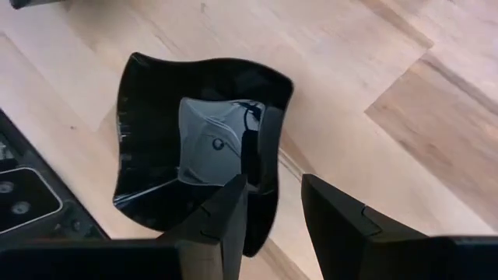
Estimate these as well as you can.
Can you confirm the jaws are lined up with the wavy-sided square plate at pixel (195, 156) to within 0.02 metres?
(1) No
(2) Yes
1
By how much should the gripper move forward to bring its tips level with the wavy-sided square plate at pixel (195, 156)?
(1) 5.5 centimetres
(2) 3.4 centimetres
2
